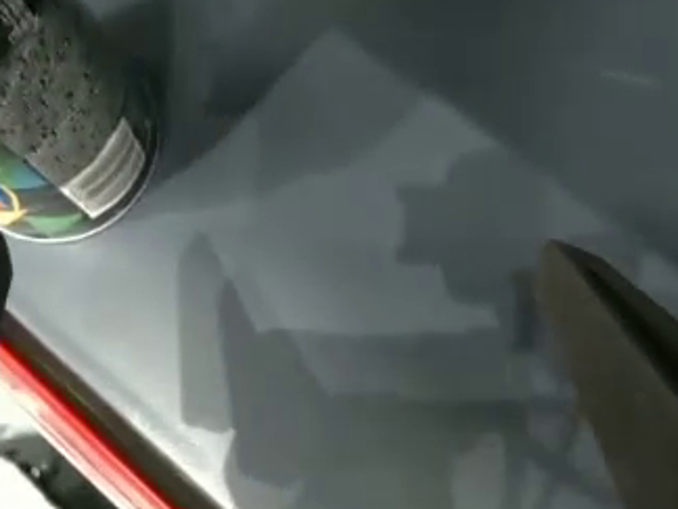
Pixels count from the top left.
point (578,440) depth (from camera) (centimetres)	22.2
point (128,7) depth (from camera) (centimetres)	25.0
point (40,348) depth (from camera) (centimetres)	21.7
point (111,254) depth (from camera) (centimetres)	22.8
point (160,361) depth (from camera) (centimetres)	22.0
